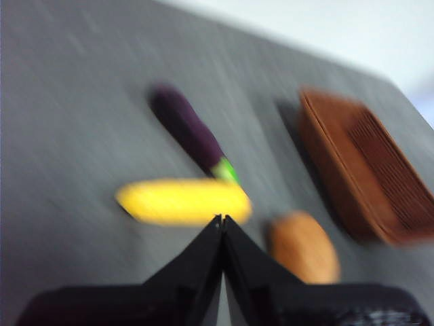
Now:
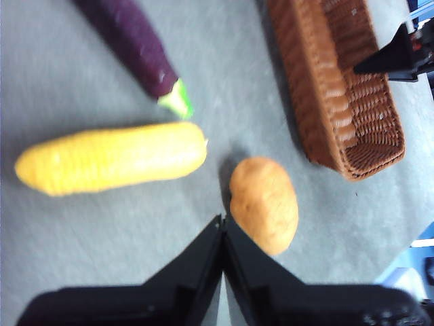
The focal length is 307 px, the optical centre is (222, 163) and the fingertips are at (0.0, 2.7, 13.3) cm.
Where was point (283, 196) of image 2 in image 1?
[318, 240]
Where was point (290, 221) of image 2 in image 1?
[329, 263]
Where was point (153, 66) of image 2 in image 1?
[206, 147]
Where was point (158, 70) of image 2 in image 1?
[209, 150]
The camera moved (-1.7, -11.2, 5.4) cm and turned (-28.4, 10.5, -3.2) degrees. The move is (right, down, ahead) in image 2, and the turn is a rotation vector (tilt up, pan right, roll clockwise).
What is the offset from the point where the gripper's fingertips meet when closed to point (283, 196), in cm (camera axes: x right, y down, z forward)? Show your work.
Same point in image 1: (318, 240)
Lens distortion: small
With the camera's turn undone = (318, 240) rotated by (28.4, -10.5, 3.2) degrees = (258, 88)
Disparity in y = 88 - 196 = -108 px
Pixels from centre = 88 - 163 = -75 px
Depth = (focal length * move down - pixels from centre * move ahead) / disparity = (307 * (-11.2) - (-75) * 5.4) / (-108) = (-3438.4 - (-405)) / (-108) = -3033.4 / (-108) = 28.1 cm
Right of the camera = (x - centre x) * depth / focal length = (283 - 222) * 28.1 / 307 = 5.6 cm
Down from the camera = (y - centre y) * depth / focal length = (196 - 163) * 28.1 / 307 = 3.0 cm
Offset = (right, down, depth) - fingertips = (5.6, 3.0, 28.1) - (0.0, 2.7, 13.3) = (5.6, 0.3, 14.8) cm
If I closed now, would that point be between the fingertips? no
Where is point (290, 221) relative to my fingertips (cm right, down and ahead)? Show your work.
Same point in image 1: (329, 263)
Lens distortion: small
With the camera's turn undone = (329, 263) rotated by (28.4, -10.5, 3.2) degrees = (264, 110)
Disparity in y = 110 - 221 = -111 px
Pixels from centre = 110 - 163 = -53 px
Depth = (focal length * move down - pixels from centre * move ahead) / disparity = (307 * (-11.2) - (-53) * 5.4) / (-111) = (-3438.4 - (-286.2)) / (-111) = -3152.2 / (-111) = 28.4 cm
Right of the camera = (x - centre x) * depth / focal length = (290 - 222) * 28.4 / 307 = 6.3 cm
Down from the camera = (y - centre y) * depth / focal length = (221 - 163) * 28.4 / 307 = 5.4 cm
Offset = (right, down, depth) - fingertips = (6.3, 5.4, 28.4) - (0.0, 2.7, 13.3) = (6.3, 2.7, 15.1) cm
If I closed now, would that point be between the fingertips? no
